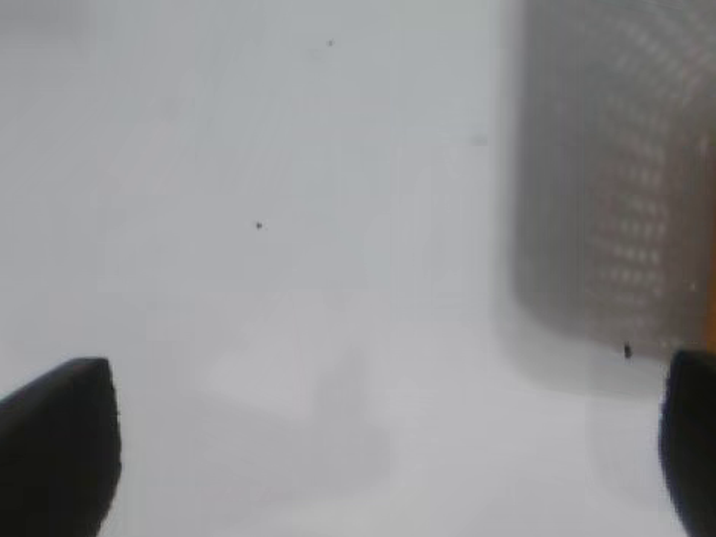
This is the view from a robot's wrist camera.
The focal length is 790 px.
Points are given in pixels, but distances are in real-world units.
Calculate the distance from the spot at pixel [600, 101] to the spot at pixel [540, 428].
14.2 centimetres
Calculate the distance from the spot at pixel [192, 20] to the spot at pixel [214, 452].
18.0 centimetres
Calculate the distance from the spot at pixel [396, 130] to the spot at pixel [171, 368].
13.8 centimetres
From where this photo was taken, how far away is the spot at pixel [214, 452]?
34.6 centimetres
What is the depth value of the spot at pixel [600, 101]?
31.2 centimetres
i need the depth for the spot at pixel [396, 130]
31.5 centimetres
The spot at pixel [192, 20] is less than 10 centimetres from camera, true? (Y/N)
N
